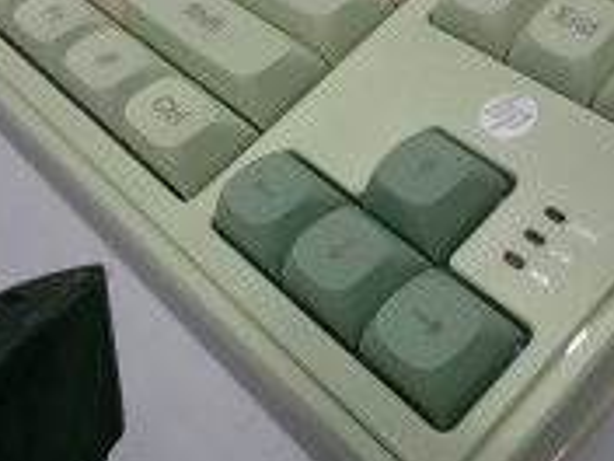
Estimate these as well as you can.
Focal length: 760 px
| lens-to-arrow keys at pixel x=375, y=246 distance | 11.6 cm. |
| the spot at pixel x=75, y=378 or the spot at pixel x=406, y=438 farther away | The spot at pixel x=406, y=438. |
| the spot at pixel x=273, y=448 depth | 13.3 cm. |
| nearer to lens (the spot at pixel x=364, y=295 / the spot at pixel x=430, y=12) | The spot at pixel x=364, y=295. |
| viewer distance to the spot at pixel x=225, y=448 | 13.6 cm. |
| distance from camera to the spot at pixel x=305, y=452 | 13.1 cm. |
